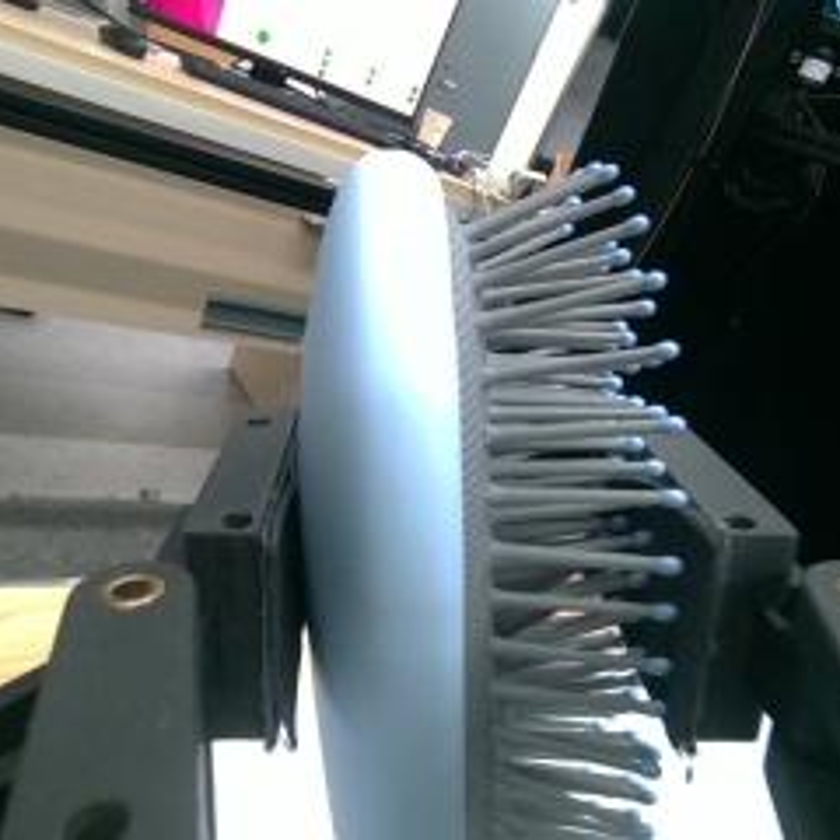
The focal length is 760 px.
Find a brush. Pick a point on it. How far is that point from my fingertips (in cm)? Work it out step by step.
Where the fingertips would meet: pixel (441, 470), depth ≈ 11.4 cm
Brush: pixel (481, 474), depth ≈ 8.3 cm
Forward = object depth − fingertip depth = 8.3 − 11.4 = -3.1 cm
Right of the fingertips ≈ 0.2 cm
Down from the fingertips ≈ -0.2 cm
Straight-line distance = √(forward² + right² + down²) = √((-3.1)² + 0.2² + (-0.2)²) = 3.1 cm
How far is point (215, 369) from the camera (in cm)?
209.2
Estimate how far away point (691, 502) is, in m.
0.08
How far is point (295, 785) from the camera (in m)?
0.30
